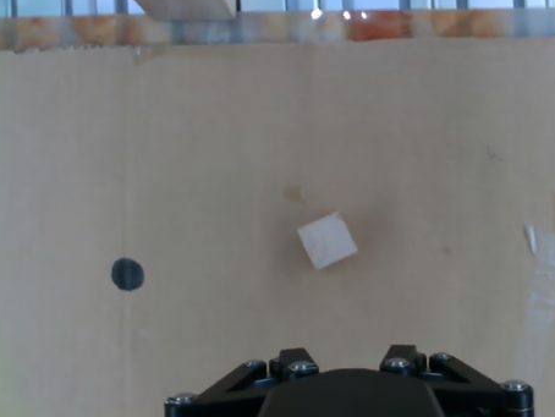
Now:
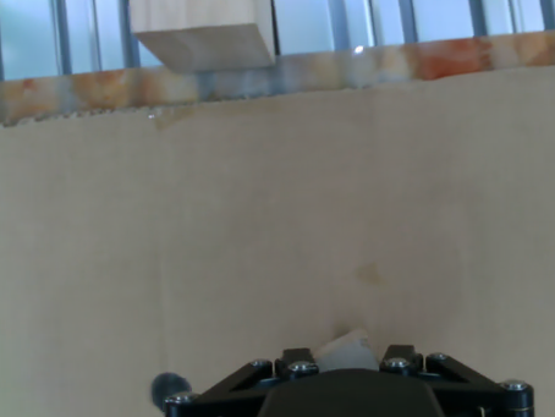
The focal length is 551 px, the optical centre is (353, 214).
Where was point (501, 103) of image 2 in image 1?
[414, 64]
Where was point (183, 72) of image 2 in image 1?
[161, 20]
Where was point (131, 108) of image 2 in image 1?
[117, 45]
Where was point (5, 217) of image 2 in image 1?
[11, 125]
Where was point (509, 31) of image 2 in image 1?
[428, 6]
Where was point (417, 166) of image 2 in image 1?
[342, 110]
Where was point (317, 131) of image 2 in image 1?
[264, 75]
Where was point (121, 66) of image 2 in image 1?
[112, 12]
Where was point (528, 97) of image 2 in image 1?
[436, 61]
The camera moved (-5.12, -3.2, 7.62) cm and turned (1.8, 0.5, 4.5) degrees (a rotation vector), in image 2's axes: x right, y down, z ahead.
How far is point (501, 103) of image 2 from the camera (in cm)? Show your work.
Same point in image 1: (414, 64)
Lens distortion: small
Without the rotation = (414, 64) rotated by (-1.8, -0.5, -4.5) degrees = (397, 78)
Parallax in x = 397 - 501 = -104 px
Pixels from centre = 397 - 353 = 44 px
Depth = (focal length * move right - pixels from centre * move ahead) / parallax = (551 * (-5.12) - 44 * 7.62) / (-104) = (-2821.12 - 335.28) / (-104) = -3156.4 / (-104) = 30.4 cm
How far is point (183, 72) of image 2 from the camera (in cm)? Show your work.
Same point in image 1: (161, 20)
Lens distortion: small
Without the rotation = (161, 20) rotated by (-1.8, -0.5, -4.5) degrees = (144, 54)
Parallax in x = 144 - 183 = -39 px
Pixels from centre = 144 - 353 = -209 px
Depth = (focal length * move right - pixels from centre * move ahead) / parallax = (551 * (-5.12) - (-209) * 7.62) / (-39) = (-2821.12 - (-1592.58)) / (-39) = -1228.54 / (-39) = 31.5 cm
